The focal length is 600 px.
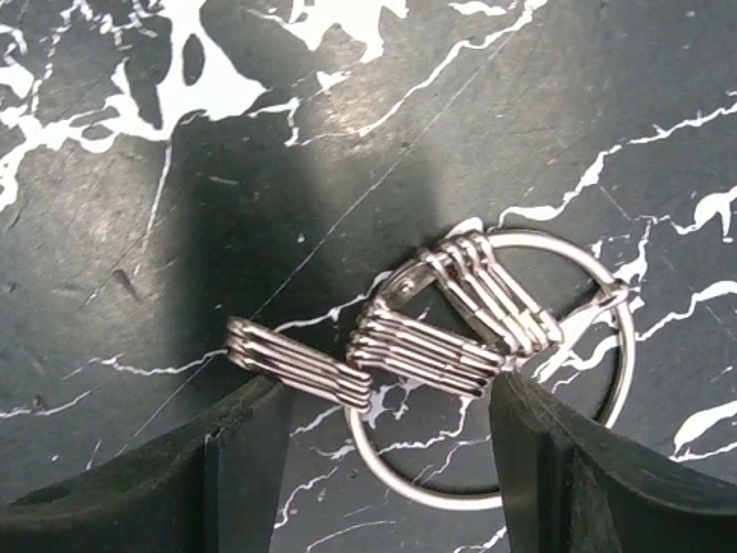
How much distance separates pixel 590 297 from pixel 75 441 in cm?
13.8

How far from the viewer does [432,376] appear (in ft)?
0.499

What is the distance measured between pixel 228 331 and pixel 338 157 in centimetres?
5.0

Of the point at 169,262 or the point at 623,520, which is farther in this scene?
the point at 169,262

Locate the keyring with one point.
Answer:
(585,394)

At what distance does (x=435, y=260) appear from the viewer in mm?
145

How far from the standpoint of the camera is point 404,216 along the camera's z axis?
0.146 meters

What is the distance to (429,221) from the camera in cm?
14.8

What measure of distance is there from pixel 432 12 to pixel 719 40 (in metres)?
0.075

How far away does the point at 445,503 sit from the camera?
16.8cm

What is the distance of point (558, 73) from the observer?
14.3cm

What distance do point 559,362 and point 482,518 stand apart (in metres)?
0.054

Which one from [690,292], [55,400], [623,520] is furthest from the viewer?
[690,292]

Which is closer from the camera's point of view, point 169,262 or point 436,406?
point 169,262

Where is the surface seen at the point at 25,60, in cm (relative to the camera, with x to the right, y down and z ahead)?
(-6.8, -4.3, 12.5)

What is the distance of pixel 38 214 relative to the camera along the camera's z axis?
0.133 meters

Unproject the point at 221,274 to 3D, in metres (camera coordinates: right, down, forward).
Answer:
(-0.034, 0.000, 0.143)

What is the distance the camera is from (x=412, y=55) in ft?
0.446
